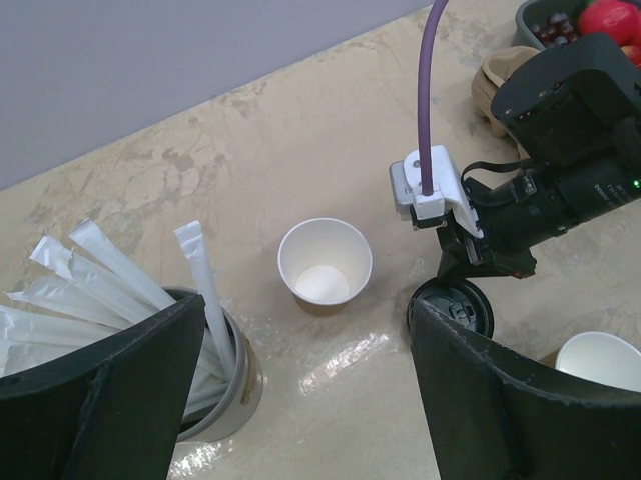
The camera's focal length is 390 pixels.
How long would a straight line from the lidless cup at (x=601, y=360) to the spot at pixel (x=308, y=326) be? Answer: 28 centimetres
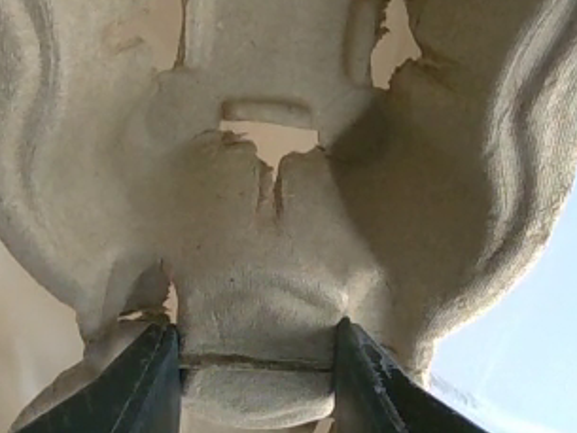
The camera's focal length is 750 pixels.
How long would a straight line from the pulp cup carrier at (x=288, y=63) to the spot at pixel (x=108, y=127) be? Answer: 4 centimetres
